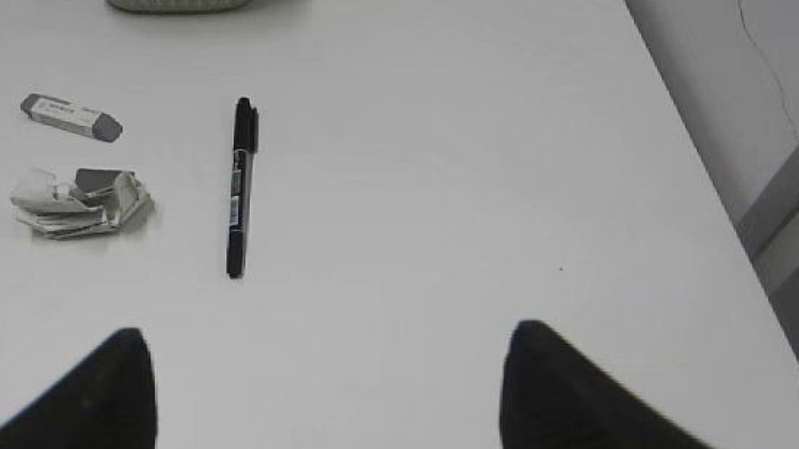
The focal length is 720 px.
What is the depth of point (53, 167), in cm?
44.2
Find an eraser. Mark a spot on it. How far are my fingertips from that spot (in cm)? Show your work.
Where the fingertips would meet: pixel (333, 382), depth: about 12.1 cm
Eraser: pixel (60, 113), depth: about 45.6 cm
Ahead = object depth - fingertip depth = 45.6 - 12.1 = 33.5 cm
Right of the fingertips: about -17.6 cm
Down from the fingertips: about -10.0 cm
Straight-line distance = sqrt(ahead^2 + right^2 + down^2) = sqrt(33.5^2 + (-17.6)^2 + (-10.0)^2) = 39.1 cm
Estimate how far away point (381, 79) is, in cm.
50.0
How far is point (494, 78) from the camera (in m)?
0.51
